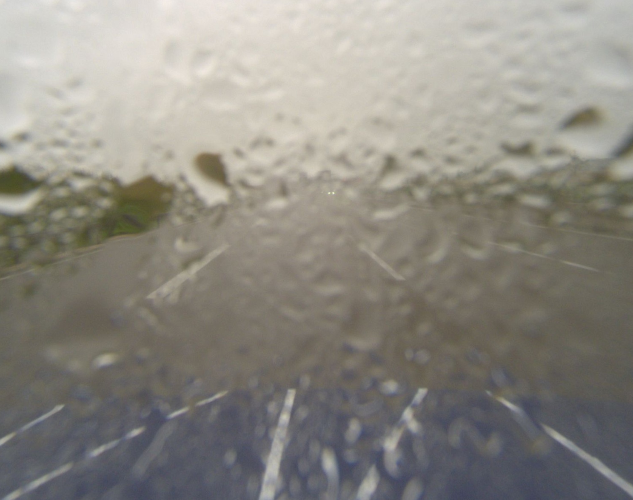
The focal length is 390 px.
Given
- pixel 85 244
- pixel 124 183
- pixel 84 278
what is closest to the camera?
pixel 84 278

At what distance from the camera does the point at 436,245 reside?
445 inches

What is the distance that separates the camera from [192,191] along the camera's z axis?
43.3 meters

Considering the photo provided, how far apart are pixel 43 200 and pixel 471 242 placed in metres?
18.4

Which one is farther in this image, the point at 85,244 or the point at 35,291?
the point at 85,244

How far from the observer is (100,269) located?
8934 mm

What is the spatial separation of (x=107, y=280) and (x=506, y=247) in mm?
9711

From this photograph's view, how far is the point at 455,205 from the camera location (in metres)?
26.0

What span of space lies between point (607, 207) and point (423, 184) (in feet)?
74.0

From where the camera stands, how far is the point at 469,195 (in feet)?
79.9

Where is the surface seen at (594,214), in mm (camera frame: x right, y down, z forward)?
(9450, -1302, 13873)

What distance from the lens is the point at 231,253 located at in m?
10.7

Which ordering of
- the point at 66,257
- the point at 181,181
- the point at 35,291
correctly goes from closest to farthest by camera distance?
the point at 35,291, the point at 66,257, the point at 181,181

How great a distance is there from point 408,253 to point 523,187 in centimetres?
1213

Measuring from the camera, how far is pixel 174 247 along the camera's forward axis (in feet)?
39.5

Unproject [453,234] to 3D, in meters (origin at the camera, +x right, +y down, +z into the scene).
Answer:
(4.63, -0.61, 13.69)

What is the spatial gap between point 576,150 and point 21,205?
5909cm

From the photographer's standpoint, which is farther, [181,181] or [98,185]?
[181,181]

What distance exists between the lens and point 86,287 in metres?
7.10

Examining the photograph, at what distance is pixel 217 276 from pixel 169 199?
91.2 feet

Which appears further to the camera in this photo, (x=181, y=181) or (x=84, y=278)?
(x=181, y=181)

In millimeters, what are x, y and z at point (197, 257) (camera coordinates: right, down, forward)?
(-3185, 166, 10155)

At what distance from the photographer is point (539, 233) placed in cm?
1345
